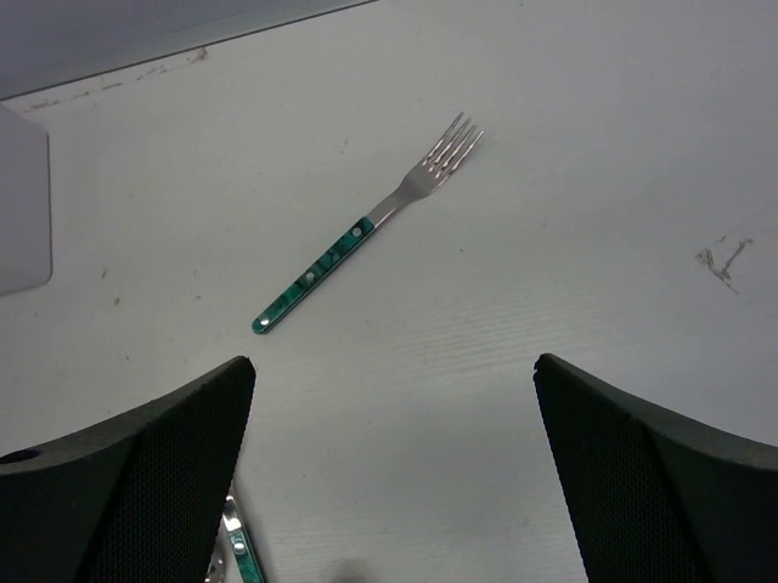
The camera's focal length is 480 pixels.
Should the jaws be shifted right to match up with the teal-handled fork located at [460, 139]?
Yes.
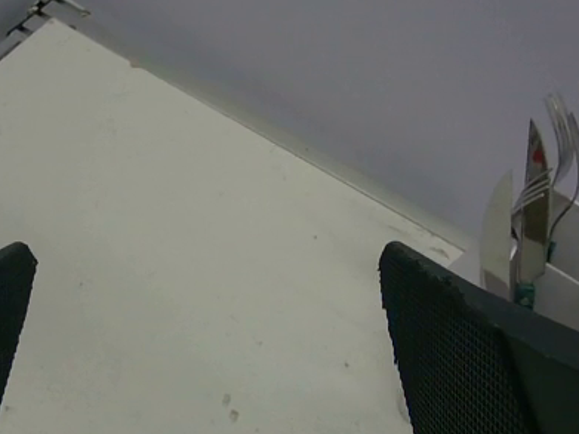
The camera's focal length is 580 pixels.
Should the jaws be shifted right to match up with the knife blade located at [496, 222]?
Yes.
